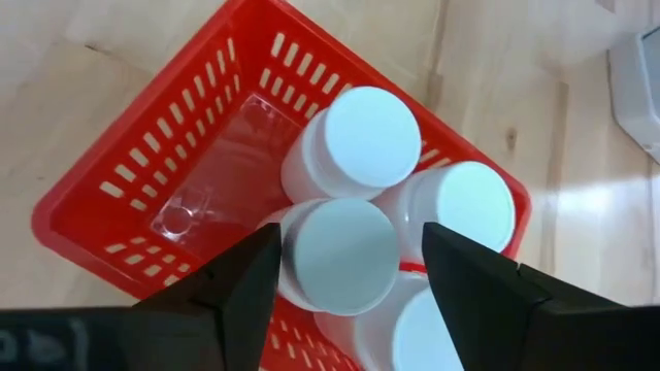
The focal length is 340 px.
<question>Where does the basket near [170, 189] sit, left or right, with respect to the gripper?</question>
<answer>To center on the basket near [170, 189], the arm must translate left.</answer>
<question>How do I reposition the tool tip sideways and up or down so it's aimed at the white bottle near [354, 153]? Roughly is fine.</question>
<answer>In its own frame, the gripper should go toward the white bottle near [354, 153] by 0 cm to the left and 3 cm up.</answer>
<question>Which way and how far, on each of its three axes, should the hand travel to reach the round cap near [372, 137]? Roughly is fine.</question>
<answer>Relative to the gripper's fingertips, the round cap near [372, 137] is positioned 0 cm to the right, 3 cm up and 2 cm forward.</answer>
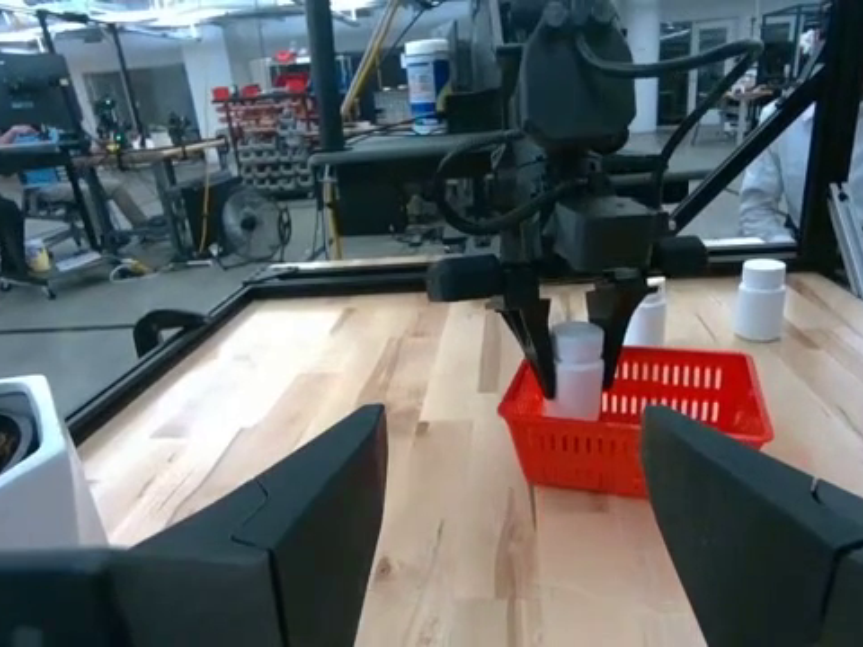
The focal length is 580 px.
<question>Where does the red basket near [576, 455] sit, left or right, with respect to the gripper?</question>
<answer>To center on the red basket near [576, 455], the arm must translate right.</answer>
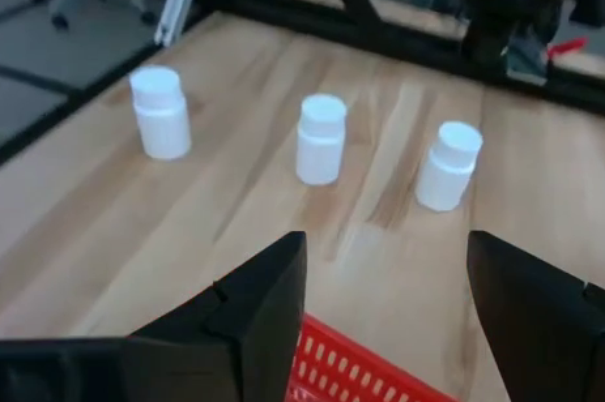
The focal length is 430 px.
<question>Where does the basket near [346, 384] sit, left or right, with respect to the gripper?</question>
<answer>To center on the basket near [346, 384], the arm must translate left.</answer>
